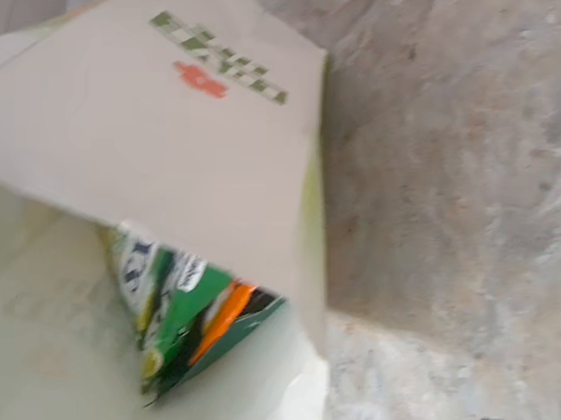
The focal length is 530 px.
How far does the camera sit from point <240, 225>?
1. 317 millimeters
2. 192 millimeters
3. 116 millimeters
2
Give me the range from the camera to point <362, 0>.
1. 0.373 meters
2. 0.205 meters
1
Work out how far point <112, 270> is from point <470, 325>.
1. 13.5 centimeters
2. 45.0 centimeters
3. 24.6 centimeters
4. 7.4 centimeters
3
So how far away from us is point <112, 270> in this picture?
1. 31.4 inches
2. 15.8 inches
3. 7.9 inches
2
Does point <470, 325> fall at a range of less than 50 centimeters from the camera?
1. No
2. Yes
2
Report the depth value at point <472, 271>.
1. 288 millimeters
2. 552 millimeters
1
